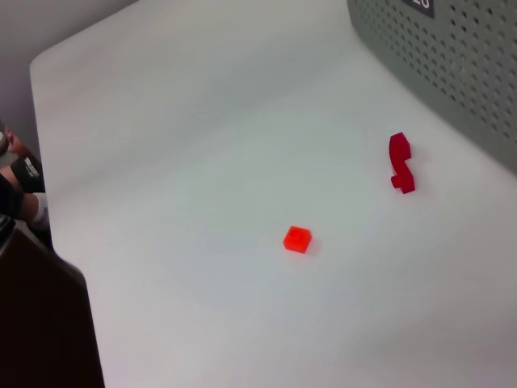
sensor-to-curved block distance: 14.5 inches
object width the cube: 0.7 inches
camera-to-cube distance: 14.1 inches
